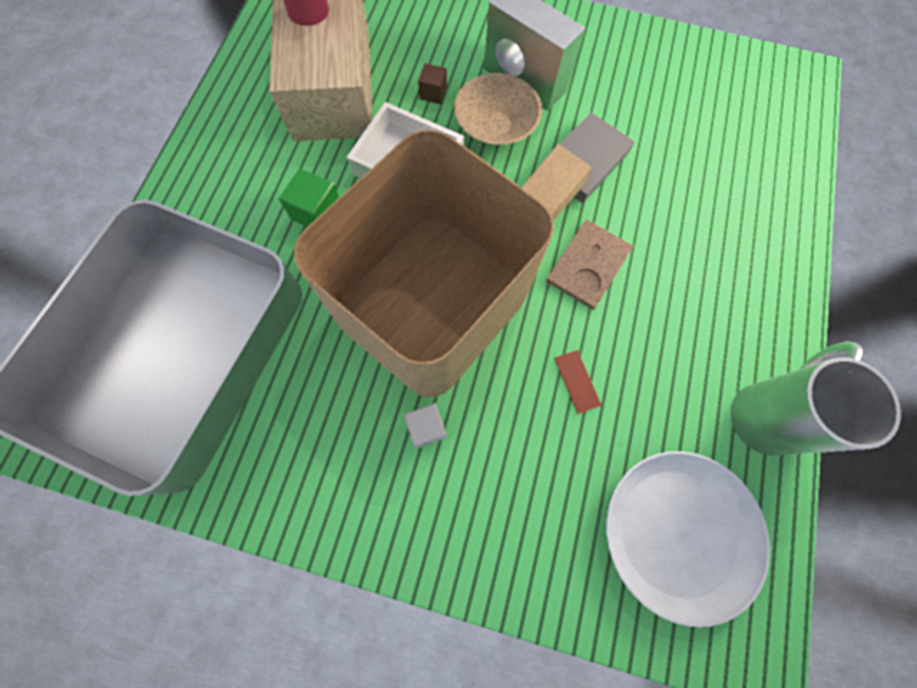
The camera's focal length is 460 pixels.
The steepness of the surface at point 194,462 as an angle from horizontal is 90 degrees.
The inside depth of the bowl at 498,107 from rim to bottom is 2.4 cm.
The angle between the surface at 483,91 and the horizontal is 40 degrees.
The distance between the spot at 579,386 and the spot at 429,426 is 15.7 cm.
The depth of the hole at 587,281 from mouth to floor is 0.5 cm.
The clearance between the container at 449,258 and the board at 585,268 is 2.3 cm.
